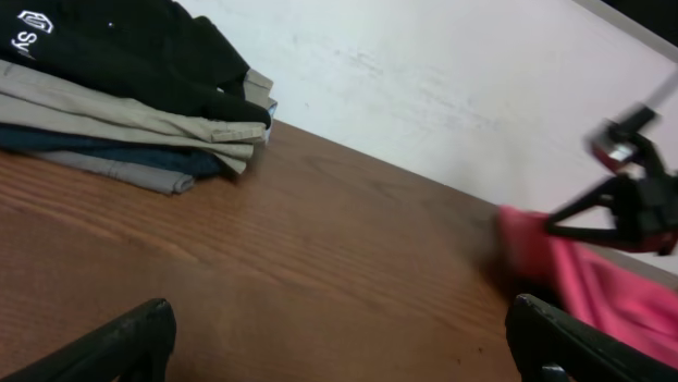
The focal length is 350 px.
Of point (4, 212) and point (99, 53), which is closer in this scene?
point (4, 212)

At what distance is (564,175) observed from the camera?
0.688 m

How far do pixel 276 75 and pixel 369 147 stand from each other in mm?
200

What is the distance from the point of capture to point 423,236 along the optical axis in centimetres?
49.5

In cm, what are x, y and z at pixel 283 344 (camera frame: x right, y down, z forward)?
(-4.3, 11.9, 27.4)

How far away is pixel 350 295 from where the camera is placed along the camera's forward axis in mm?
346

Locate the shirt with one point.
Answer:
(601, 287)

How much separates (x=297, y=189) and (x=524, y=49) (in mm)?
428

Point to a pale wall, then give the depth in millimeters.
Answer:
(448, 91), 588 millimeters

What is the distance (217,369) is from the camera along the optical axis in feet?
0.784

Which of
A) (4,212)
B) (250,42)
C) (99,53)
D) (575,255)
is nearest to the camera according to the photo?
(4,212)

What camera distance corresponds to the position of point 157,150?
338 millimetres

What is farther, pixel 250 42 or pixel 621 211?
pixel 250 42

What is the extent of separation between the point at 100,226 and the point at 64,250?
33 millimetres

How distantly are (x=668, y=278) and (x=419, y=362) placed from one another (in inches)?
34.16

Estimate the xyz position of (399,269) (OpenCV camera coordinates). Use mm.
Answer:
(71, 91, 412)

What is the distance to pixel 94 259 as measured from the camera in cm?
26.5

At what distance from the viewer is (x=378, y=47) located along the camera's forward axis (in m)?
0.545

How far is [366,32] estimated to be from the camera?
1.749 ft
